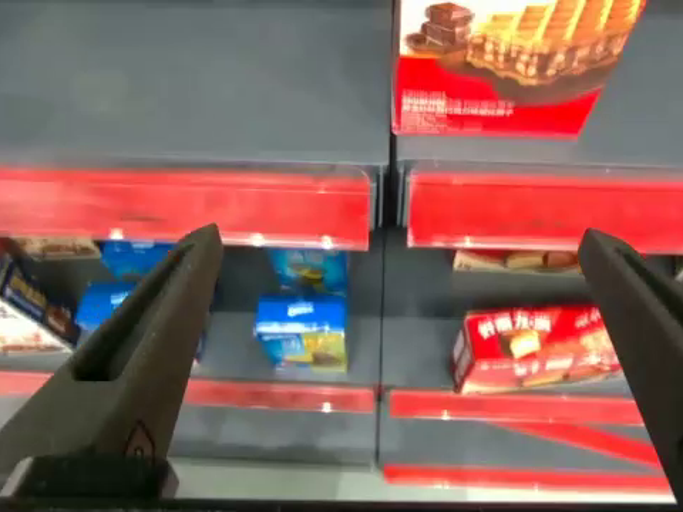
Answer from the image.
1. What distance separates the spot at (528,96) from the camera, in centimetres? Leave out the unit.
21.2
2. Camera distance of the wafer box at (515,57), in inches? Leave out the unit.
7.7
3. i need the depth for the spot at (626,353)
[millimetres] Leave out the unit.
98
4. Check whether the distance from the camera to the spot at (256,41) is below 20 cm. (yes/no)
no
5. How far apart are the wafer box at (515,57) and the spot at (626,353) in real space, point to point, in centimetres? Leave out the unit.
14.5
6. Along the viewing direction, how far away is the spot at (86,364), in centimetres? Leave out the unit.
8.0
